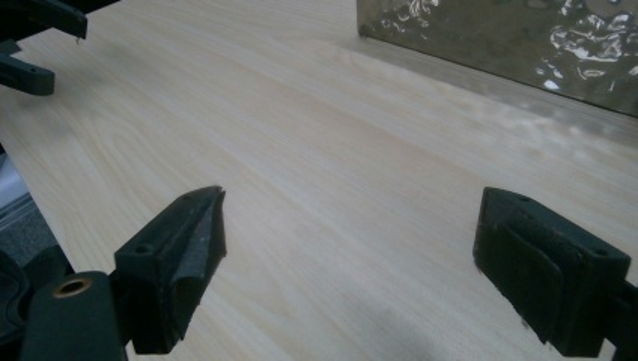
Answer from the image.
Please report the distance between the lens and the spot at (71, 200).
21.5 centimetres

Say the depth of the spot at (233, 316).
15.3 centimetres

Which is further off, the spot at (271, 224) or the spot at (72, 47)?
the spot at (72, 47)

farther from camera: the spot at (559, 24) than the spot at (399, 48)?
nope

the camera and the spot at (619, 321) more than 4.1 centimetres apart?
yep

